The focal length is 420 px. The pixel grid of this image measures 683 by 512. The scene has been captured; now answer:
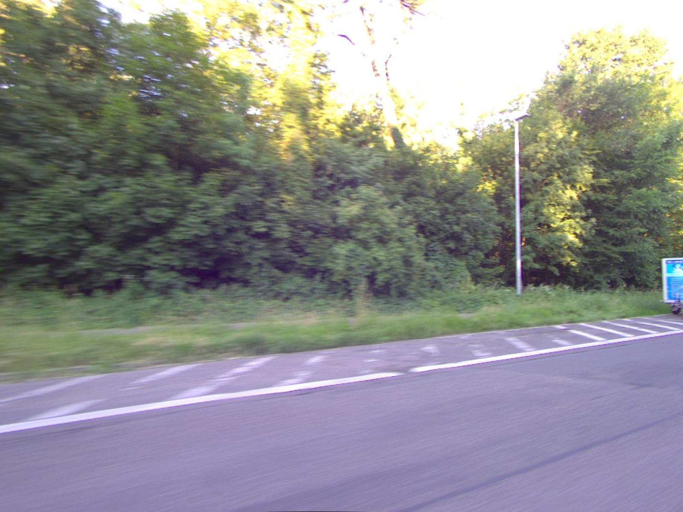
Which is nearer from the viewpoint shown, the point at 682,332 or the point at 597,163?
the point at 682,332

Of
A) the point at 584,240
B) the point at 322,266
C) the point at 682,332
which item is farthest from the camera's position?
the point at 584,240

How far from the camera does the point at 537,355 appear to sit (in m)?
7.77

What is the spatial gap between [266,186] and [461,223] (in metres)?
9.93

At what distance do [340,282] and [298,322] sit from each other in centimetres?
507

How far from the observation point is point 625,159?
28014 millimetres

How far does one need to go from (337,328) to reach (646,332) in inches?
298

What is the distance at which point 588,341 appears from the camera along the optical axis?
928cm

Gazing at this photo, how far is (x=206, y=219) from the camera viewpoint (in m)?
12.2

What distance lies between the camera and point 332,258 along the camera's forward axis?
1490cm

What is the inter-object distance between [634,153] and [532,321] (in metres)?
19.1

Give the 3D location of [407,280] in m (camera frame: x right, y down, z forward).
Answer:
(2.47, 0.87, 15.97)

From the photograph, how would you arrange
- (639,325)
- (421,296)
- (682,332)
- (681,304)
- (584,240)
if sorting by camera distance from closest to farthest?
(682,332) < (639,325) < (421,296) < (681,304) < (584,240)

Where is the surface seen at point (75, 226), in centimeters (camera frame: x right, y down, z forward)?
(-712, -77, 1086)

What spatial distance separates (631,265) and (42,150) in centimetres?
3247

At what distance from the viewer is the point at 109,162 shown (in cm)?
1253

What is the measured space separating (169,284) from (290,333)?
497 centimetres

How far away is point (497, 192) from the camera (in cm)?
2645

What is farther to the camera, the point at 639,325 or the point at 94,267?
the point at 639,325

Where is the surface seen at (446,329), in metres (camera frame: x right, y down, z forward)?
(2.76, 1.87, 11.25)

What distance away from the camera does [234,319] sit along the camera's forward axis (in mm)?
9868

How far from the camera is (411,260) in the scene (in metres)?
15.7

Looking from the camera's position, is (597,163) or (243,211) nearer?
(243,211)
